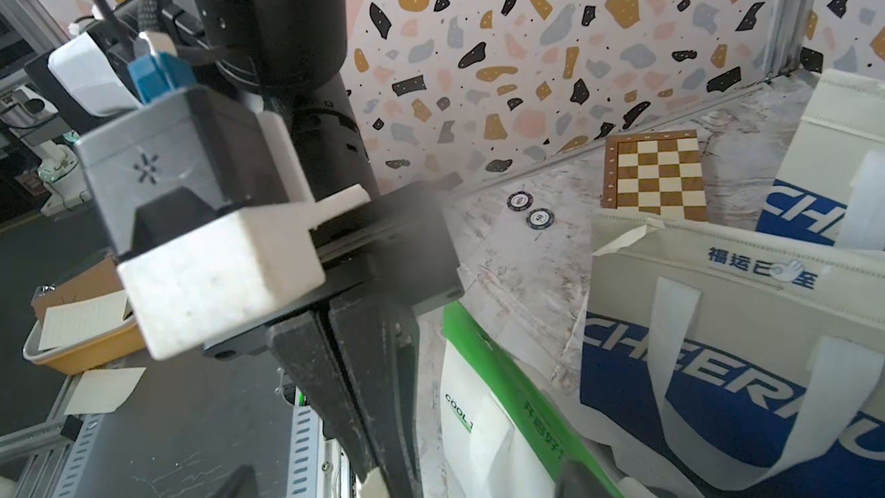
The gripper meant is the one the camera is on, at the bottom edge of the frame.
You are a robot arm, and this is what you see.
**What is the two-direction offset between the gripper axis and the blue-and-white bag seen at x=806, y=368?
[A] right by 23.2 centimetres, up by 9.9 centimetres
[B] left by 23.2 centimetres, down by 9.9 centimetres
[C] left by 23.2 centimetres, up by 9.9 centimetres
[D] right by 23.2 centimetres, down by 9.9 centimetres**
D

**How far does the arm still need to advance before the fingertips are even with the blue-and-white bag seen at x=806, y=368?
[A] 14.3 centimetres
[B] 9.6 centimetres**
A

